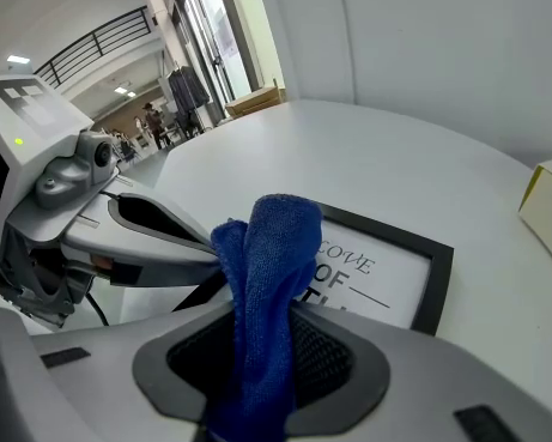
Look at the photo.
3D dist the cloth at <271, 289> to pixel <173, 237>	8 cm
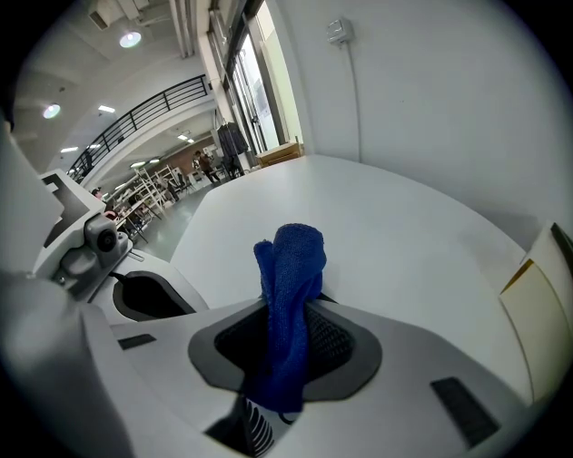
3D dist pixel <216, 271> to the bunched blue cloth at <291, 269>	14 cm
